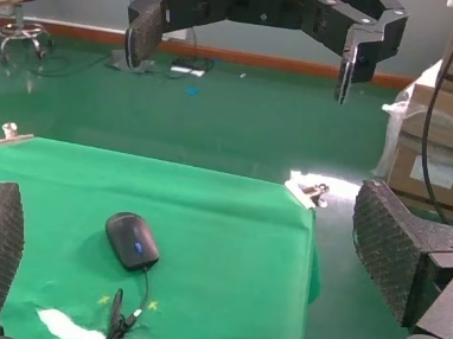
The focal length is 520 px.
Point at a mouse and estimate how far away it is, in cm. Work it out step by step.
Pixel: (129, 235)
Opposite edges: (114, 250), (151, 231)
Size in the image = √((151 - 114)² + (250 - 231)²) = 42 px
True size ≈ 5.9 cm
Depth = focal length · true size / size in the image = 520 · 5.9 / 42 = 73.0 cm
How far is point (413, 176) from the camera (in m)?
1.893
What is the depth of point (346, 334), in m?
1.490
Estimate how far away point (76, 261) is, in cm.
71.8
